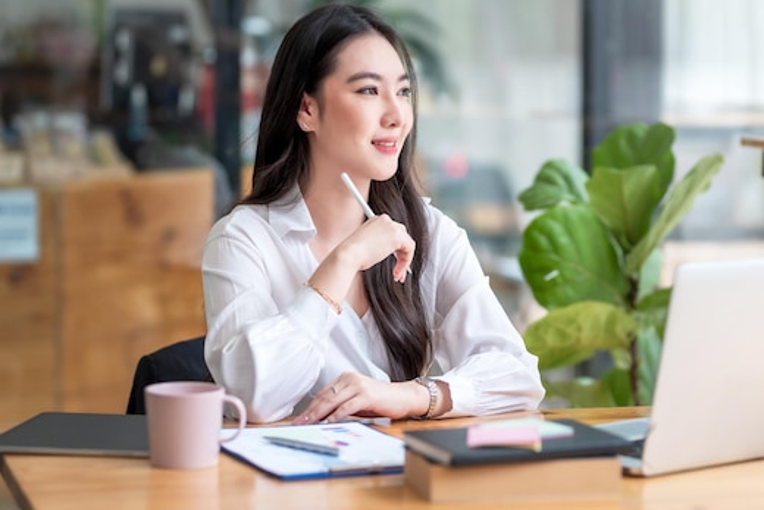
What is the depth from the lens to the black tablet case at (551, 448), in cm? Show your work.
Opposite edges: (408, 449), (618, 436)
Real size across the view ~ 22.2 cm
Size in pixels = sqrt((618 - 408)**2 + (449 - 436)**2) = 210 px
Focal length ~ 2200 px
Depth = focal length * real size / size in pixels = 2200 * 22.2 / 210 = 232.6 cm
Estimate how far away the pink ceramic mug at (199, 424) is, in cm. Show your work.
Opposite edges: (147, 424), (246, 424)
Real size across the view ~ 10.9 cm
Size in pixels = 246 - 147 = 99 px
Depth = focal length * real size / size in pixels = 2200 * 10.9 / 99 = 242.2 cm
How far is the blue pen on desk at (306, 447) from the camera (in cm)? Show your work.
Opposite edges: (264, 439), (339, 453)
Real size across the view ~ 8.6 cm
Size in pixels = sqrt((339 - 264)**2 + (453 - 439)**2) = 76 px
Depth = focal length * real size / size in pixels = 2200 * 8.6 / 76 = 248.9 cm
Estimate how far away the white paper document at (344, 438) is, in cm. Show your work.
Opposite edges: (221, 450), (403, 441)
Real size across the view ~ 20.5 cm
Size in pixels = sqrt((403 - 221)**2 + (450 - 441)**2) = 182 px
Depth = focal length * real size / size in pixels = 2200 * 20.5 / 182 = 247.8 cm
